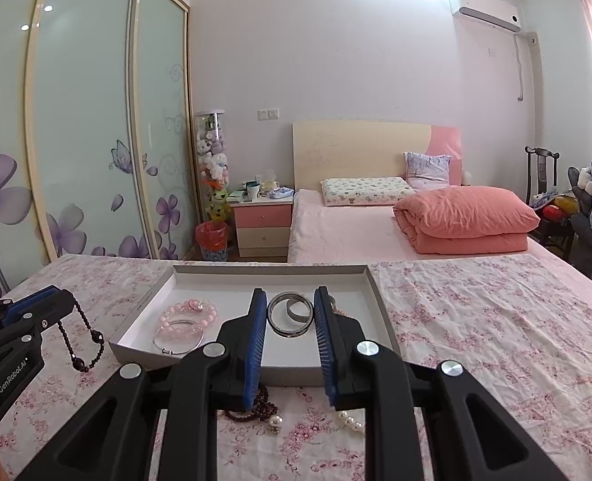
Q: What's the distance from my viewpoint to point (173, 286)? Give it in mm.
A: Its depth is about 430 mm.
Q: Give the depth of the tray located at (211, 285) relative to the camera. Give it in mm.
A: Close to 436 mm.
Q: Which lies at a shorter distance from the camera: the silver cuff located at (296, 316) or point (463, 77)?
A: It's the silver cuff located at (296, 316).
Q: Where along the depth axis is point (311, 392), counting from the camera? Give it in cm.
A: The camera is 24.8 cm from point (311, 392).
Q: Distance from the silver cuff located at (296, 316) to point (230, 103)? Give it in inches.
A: That's roughly 86.3 in.
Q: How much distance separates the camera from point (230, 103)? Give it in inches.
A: The camera is 81.7 in from point (230, 103).
